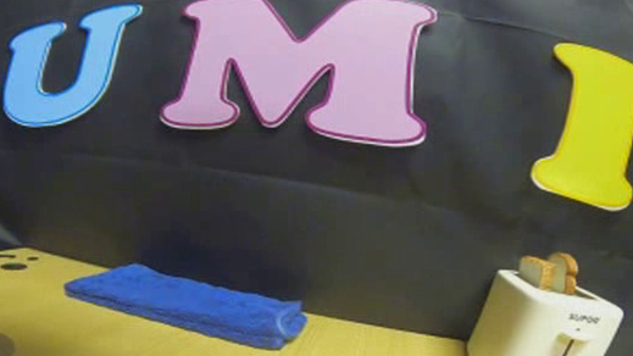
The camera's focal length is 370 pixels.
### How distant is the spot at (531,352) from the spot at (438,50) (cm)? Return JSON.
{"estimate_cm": 43.8}

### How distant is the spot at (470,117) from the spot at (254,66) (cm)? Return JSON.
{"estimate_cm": 30.0}

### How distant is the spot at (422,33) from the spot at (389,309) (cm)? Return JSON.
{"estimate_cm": 46.6}

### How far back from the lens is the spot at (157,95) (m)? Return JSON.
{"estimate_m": 0.527}

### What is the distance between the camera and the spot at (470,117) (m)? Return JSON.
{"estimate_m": 0.467}

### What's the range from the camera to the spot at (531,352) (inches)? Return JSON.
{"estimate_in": 11.5}

